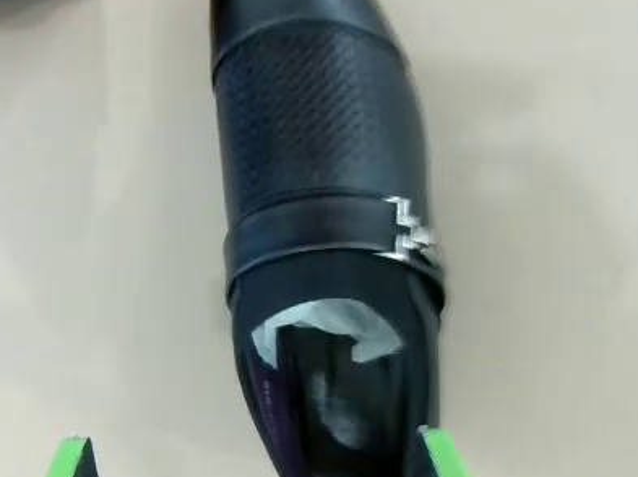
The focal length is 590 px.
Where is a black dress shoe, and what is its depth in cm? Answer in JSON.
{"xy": [335, 275], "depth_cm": 19.4}
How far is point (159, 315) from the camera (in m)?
0.313
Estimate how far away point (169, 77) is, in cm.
28.1
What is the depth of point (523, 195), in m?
0.258
